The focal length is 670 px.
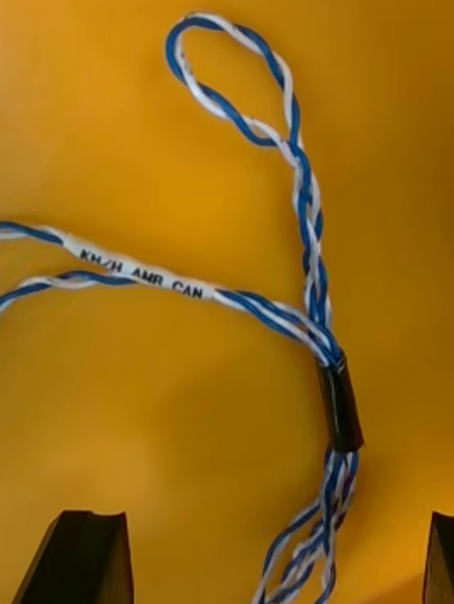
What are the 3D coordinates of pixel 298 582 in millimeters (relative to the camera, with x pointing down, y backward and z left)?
(54, -137, -14)

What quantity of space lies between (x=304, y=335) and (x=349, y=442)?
24mm

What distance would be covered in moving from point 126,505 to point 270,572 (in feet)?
0.101

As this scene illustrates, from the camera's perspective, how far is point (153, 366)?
11.5 centimetres

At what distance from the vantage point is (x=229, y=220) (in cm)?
10.2

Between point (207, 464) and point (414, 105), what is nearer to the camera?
point (414, 105)

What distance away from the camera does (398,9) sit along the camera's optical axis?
0.287ft

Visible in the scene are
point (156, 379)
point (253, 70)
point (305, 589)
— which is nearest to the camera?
point (253, 70)

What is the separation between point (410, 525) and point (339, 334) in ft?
0.156

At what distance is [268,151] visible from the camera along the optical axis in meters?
0.097

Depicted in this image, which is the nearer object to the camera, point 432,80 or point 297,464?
point 432,80

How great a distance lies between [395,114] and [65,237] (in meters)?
0.052

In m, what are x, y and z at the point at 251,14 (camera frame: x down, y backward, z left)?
(-0.040, -0.088, -0.003)

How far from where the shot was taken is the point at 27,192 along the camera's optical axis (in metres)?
0.100

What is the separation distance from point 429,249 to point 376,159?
1.8 cm

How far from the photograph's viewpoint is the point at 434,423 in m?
0.123

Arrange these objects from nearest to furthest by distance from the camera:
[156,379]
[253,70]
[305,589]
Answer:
[253,70] < [156,379] < [305,589]

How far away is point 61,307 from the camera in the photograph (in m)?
0.109

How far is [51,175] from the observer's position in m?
0.099

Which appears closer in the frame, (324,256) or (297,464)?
(324,256)

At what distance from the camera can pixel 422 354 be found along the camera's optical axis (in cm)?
11.5

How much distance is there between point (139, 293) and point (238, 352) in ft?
0.064

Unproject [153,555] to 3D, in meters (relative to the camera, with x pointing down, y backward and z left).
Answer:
(0.048, -0.137, 0.014)
